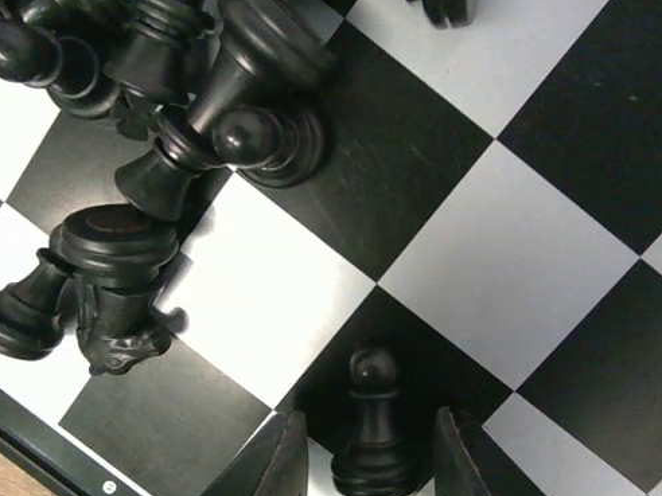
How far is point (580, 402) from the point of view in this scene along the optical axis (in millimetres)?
91

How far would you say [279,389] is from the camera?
3.88 inches

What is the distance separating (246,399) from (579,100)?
7.9cm

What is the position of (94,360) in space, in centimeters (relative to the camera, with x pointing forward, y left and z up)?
(9.6, 4.2, -2.0)

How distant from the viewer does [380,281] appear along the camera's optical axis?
92mm

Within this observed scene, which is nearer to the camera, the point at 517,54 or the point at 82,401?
the point at 517,54

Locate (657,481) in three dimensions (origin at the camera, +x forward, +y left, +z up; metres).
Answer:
(0.091, -0.059, -0.043)

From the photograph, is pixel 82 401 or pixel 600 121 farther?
pixel 82 401

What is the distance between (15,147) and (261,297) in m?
0.05

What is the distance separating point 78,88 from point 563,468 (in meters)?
0.11

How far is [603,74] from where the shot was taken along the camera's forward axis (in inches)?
3.20

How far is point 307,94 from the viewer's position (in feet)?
0.29

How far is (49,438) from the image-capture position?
108 millimetres

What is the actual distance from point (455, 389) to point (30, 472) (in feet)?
0.29

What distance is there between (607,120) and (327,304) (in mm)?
56

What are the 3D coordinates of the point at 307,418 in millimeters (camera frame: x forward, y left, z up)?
(99, 4, -32)

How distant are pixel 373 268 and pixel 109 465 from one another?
67 millimetres

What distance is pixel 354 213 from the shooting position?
0.298 feet

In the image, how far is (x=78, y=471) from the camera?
0.11m

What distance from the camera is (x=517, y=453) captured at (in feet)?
0.31
